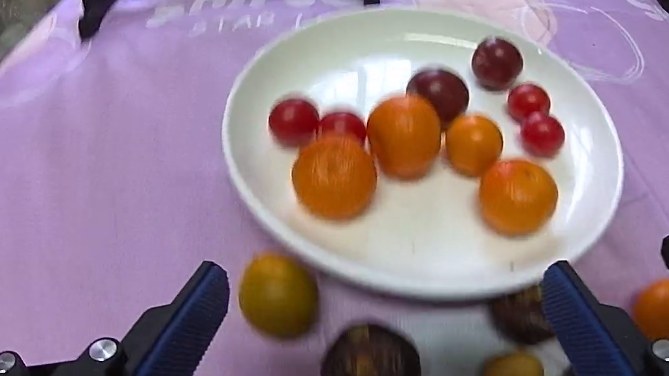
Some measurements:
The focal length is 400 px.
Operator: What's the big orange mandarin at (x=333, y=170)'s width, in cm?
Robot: Just about 4.4 cm.
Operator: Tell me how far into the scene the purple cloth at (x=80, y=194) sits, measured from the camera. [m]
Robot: The depth is 0.219 m.
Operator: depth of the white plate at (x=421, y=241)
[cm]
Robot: 21.0 cm.
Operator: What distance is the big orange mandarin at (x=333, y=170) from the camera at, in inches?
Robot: It's roughly 7.8 in from the lens.
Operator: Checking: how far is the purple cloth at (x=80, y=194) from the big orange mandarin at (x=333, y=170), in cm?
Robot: Approximately 18.7 cm.
